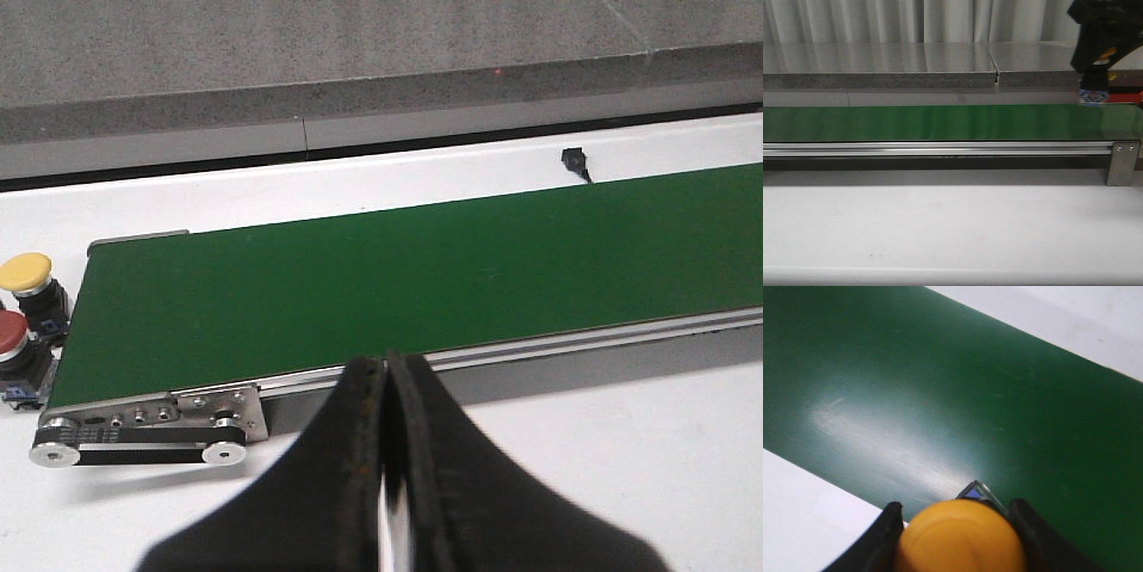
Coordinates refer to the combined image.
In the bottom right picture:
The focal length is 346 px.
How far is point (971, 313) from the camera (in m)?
0.240
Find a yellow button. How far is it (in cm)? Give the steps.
Pixel: (963, 557)
Endpoints: (896, 555), (1024, 555)
Apparent size = 1024 − 896 = 128 px
True size ≈ 3.4 cm
Distance = focal length × true size ÷ apparent size = 346 × 3.4 ÷ 128 = 9.2 cm
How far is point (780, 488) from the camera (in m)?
0.296
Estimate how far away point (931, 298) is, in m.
0.244
